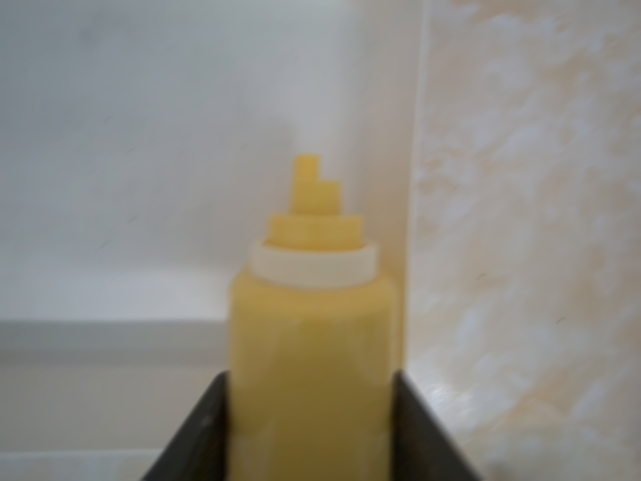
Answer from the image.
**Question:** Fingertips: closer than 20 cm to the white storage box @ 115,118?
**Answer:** Yes.

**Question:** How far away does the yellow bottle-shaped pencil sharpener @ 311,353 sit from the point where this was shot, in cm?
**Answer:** 6.5

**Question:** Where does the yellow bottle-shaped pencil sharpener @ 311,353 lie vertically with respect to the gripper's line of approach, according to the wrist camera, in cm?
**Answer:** 3.5 up

